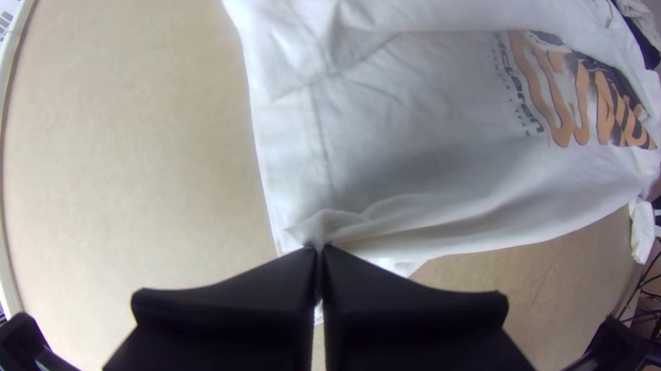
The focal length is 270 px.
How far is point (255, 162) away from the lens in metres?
0.125

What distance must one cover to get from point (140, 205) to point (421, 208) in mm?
144

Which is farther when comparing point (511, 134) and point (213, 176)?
point (511, 134)

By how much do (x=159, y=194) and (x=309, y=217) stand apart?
7.7 centimetres

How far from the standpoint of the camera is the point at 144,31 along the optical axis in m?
0.117

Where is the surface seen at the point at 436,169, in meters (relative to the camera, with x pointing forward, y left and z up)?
(0.137, -0.056, 0.008)

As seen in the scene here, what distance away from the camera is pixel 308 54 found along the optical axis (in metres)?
0.122

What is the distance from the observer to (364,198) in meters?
0.131

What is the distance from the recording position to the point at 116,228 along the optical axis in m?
0.112

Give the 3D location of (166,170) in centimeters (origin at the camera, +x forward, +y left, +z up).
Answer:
(11.8, 8.2, 0.7)

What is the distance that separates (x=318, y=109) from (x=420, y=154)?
0.187 ft

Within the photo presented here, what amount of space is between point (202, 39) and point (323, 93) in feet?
0.249

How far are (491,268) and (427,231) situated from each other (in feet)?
0.192

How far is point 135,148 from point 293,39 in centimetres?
10.0

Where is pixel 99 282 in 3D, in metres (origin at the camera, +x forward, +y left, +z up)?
(0.108, 0.133, -0.058)

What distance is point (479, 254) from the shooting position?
14.0 cm

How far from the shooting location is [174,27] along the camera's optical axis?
12.0 cm

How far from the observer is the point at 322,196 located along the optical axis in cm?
12.8

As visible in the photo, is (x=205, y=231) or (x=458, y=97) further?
(x=458, y=97)

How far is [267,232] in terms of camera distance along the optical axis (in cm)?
12.4

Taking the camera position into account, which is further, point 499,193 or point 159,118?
point 499,193
